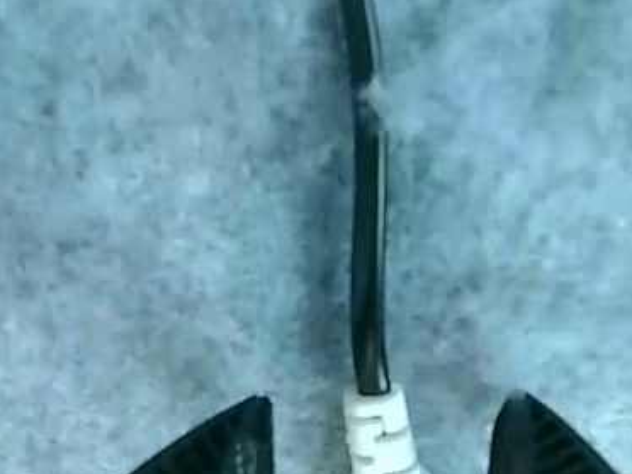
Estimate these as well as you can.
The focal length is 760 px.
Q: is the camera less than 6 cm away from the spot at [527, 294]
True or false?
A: false
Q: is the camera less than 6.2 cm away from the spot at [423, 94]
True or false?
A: false
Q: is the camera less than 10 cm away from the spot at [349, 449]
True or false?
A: false
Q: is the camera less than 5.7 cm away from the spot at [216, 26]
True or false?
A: false
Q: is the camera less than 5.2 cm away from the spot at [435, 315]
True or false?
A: false
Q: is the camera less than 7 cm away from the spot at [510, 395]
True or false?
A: false
